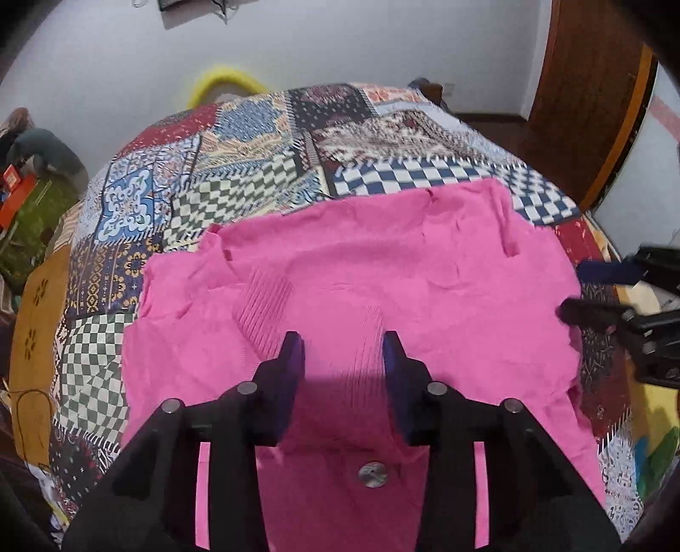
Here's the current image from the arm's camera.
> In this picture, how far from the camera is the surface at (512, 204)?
Maybe 19.1 cm.
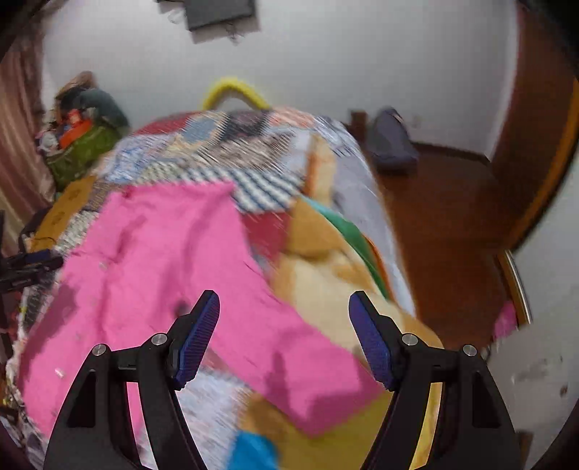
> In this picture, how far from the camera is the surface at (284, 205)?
Maybe 29.2 cm.
